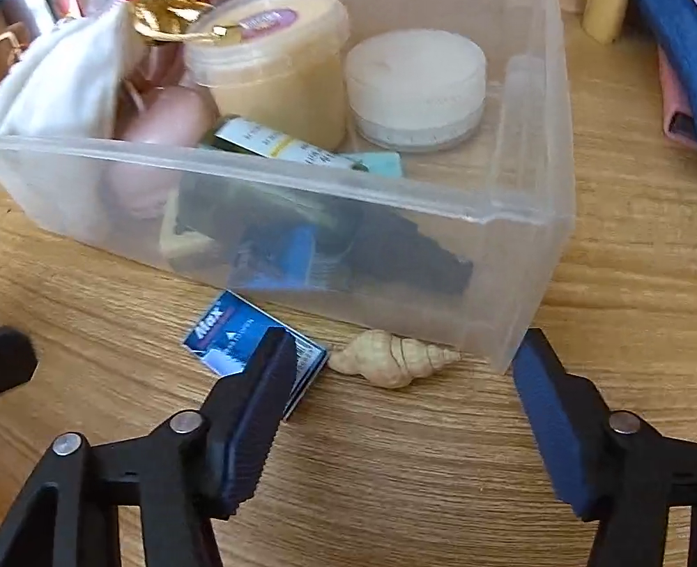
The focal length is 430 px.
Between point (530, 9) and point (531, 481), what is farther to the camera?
point (530, 9)

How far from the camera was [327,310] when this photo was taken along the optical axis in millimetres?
140

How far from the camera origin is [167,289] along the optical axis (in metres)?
0.168

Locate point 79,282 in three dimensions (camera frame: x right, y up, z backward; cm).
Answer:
(-13.0, -0.3, -17.8)

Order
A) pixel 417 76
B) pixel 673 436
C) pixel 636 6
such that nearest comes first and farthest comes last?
pixel 673 436 → pixel 417 76 → pixel 636 6

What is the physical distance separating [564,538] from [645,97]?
23.4 centimetres

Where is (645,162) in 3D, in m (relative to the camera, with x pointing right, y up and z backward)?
(0.142, 0.055, -0.165)

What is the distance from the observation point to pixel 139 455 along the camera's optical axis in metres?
0.071

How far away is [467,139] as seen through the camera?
183 millimetres

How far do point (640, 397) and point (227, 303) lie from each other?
0.146 meters

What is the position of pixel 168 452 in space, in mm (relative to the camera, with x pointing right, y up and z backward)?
(-34, -32, -71)

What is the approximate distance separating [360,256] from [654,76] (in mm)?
250

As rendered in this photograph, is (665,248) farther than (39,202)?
No

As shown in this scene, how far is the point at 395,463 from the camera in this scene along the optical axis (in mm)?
121

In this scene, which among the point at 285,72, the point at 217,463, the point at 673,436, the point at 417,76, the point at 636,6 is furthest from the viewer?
the point at 636,6

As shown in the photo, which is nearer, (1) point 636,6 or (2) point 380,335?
(2) point 380,335

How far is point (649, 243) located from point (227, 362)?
16.7 centimetres

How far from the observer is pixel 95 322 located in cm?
16.5

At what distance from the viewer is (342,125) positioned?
0.178m

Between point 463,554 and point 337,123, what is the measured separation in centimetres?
16.7

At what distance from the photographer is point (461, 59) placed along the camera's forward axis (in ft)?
0.547

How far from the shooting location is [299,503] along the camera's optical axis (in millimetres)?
118

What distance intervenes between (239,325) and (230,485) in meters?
0.082
